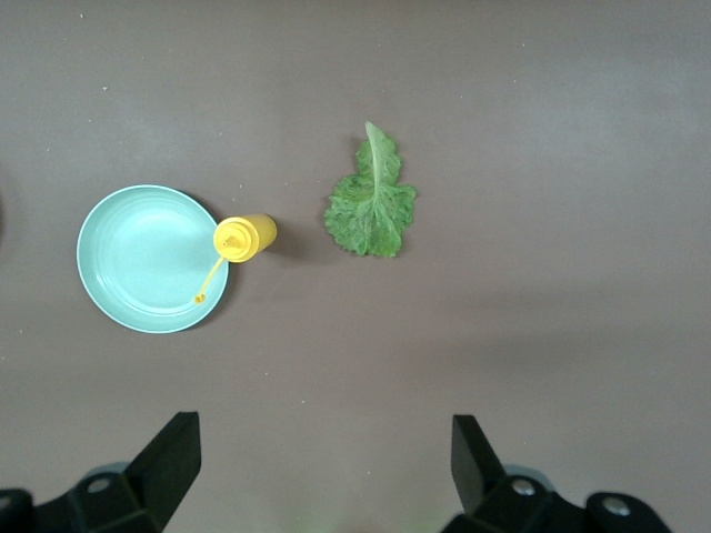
Going 0.2 metres along the direction the fingers point: short of the green lettuce leaf seen at (x=369, y=215) still? Write 1 for yes and 0 for no.
1
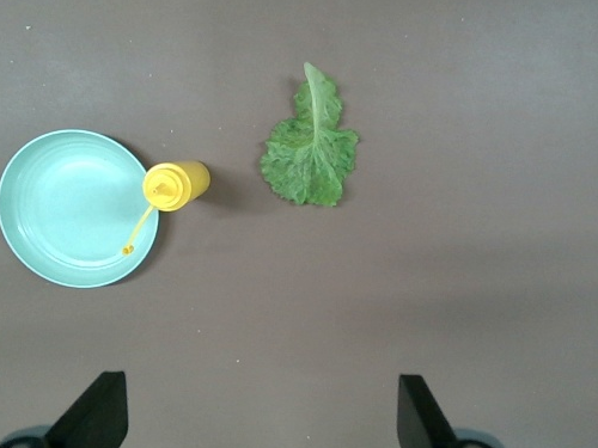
Going 0.2 metres along the direction the fingers point: short of the green lettuce leaf seen at (x=306, y=164) still? Write 1 for yes and 0 for no.
1
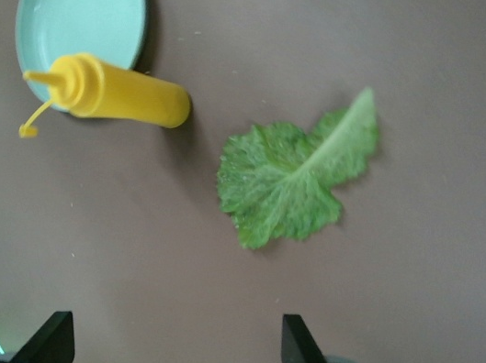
Going 0.4 metres along the direction the fingers point: short of the lettuce leaf seen at (x=278, y=171) still? Write 1 for yes and 0 for no.
0
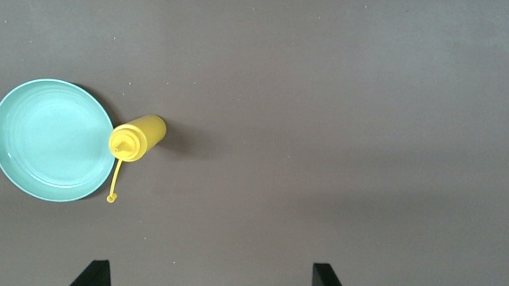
Going 0.62 metres along the direction the fingers point: short of the yellow bottle seen at (x=133, y=138) still? Write 1 for yes and 0 for no.
0
